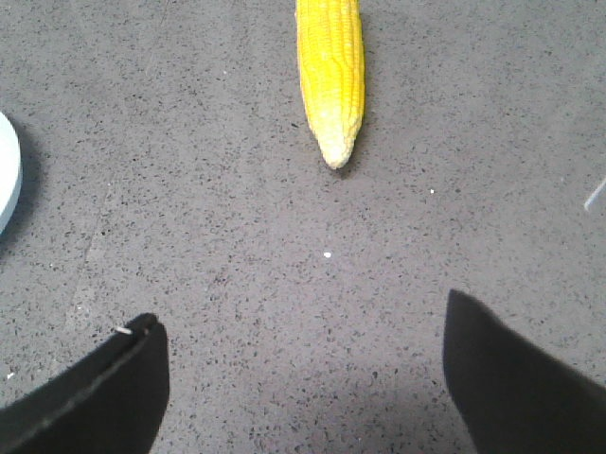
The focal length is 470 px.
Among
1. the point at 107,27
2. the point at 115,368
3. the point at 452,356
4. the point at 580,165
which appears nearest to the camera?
the point at 115,368

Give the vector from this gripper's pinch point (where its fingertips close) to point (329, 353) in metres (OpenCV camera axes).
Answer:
(0.014, 0.044, 0.141)

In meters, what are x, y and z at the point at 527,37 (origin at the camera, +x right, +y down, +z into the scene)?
(0.197, -0.155, 0.408)

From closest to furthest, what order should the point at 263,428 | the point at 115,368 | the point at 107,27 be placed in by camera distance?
the point at 115,368 → the point at 263,428 → the point at 107,27

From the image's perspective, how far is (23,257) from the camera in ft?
0.94

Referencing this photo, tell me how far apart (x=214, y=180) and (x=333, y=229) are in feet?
0.29

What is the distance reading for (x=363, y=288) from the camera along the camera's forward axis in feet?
0.91

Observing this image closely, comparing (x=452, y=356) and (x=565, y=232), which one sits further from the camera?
(x=565, y=232)

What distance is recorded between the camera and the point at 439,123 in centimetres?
35.2

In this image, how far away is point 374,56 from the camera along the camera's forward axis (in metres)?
0.39

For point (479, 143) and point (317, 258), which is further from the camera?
point (479, 143)

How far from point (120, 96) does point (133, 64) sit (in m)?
0.04

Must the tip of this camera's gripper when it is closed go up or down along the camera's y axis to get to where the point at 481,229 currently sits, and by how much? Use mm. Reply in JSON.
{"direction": "up", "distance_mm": 23}

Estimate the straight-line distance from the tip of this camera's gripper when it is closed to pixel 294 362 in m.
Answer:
0.15

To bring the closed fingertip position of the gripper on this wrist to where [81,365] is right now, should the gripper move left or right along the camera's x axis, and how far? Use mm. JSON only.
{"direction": "left", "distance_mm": 44}

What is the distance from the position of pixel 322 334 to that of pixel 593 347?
0.492ft

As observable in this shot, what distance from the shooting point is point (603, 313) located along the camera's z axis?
27.1 centimetres

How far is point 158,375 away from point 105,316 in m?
0.18

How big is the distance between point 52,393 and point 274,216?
0.756 ft

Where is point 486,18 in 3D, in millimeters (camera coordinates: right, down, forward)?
(167, -178, 422)

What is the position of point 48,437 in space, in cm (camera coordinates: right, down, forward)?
(-3.6, 3.1, 6.7)

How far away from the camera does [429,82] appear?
376mm

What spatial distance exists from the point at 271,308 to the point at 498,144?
0.20 metres

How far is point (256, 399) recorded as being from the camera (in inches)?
9.63

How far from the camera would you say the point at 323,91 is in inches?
12.47

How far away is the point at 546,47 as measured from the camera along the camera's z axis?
0.40 meters

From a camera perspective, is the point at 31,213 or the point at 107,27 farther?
the point at 107,27
